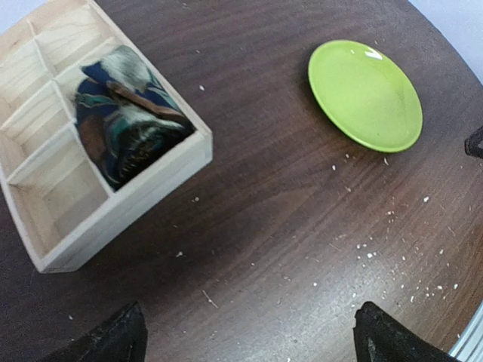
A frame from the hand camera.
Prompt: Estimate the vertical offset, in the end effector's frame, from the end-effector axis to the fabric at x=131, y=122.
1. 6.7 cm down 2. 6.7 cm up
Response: 2.

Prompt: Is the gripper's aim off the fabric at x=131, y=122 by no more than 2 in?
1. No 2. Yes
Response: 1.

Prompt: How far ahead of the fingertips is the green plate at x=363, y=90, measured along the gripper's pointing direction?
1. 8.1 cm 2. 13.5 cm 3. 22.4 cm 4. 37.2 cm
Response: 3.

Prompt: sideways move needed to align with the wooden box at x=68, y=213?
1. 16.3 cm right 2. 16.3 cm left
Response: 2.

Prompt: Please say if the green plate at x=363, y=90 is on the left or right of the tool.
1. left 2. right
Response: 2.

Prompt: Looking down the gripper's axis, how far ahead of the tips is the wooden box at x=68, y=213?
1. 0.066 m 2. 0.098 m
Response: 2.

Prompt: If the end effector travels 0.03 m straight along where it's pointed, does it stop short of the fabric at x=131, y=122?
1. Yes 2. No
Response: 1.

